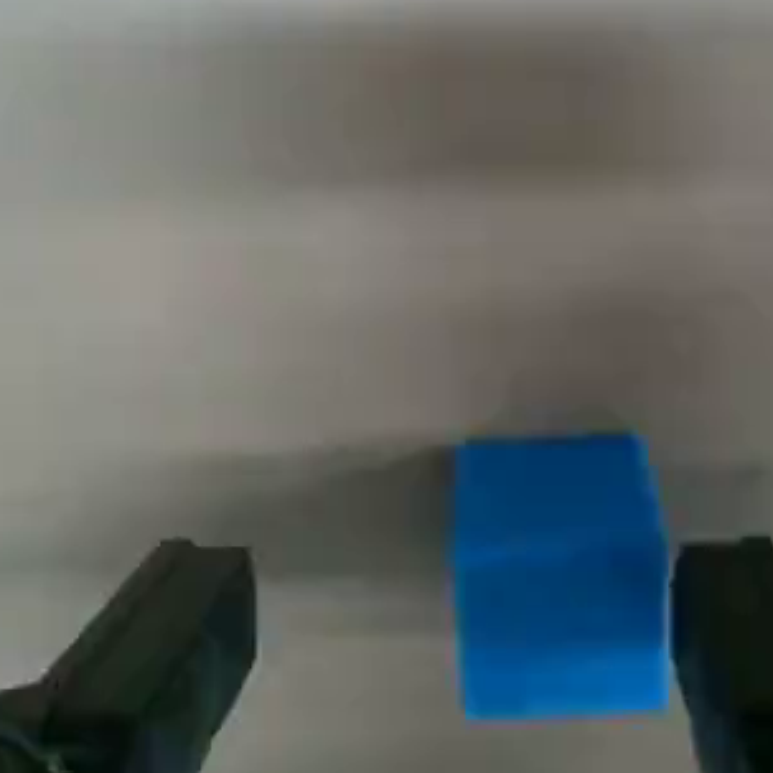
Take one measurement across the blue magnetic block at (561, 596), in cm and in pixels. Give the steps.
Physical size ≈ 4.7 cm
Opposite edges: (555, 438), (566, 715)
Size in the image = √((566 - 555)² + (715 - 438)²) = 277 px
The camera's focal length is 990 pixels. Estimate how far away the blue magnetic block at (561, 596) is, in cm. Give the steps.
Depth = focal length · physical size / size in the image = 990 · 4.7 / 277 = 16.8 cm
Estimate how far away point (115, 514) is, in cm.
19.0
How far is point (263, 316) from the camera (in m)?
0.18
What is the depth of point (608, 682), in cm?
16.1
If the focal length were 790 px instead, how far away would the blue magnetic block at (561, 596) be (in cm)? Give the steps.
Depth = focal length · physical size / size in the image = 790 · 4.7 / 277 = 13.4 cm
